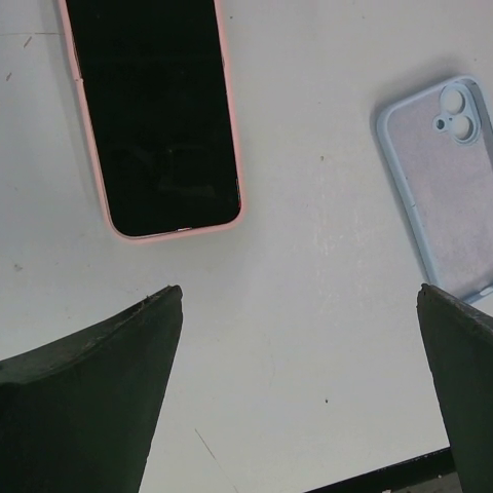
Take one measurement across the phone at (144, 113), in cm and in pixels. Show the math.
Real size: about 7.5 cm
Edge pixels: (84, 123), (231, 100)
Size in pixels = sqrt((231 - 84)^2 + (123 - 100)^2) = 149 px
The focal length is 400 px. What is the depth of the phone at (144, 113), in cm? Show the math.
Depth = focal length * real size / size in pixels = 400 * 7.5 / 149 = 20.1 cm
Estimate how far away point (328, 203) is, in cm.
25.3
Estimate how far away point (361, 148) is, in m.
0.25
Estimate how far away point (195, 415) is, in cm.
25.6
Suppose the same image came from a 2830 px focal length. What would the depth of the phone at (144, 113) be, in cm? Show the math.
Depth = focal length * real size / size in pixels = 2830 * 7.5 / 149 = 142.4 cm
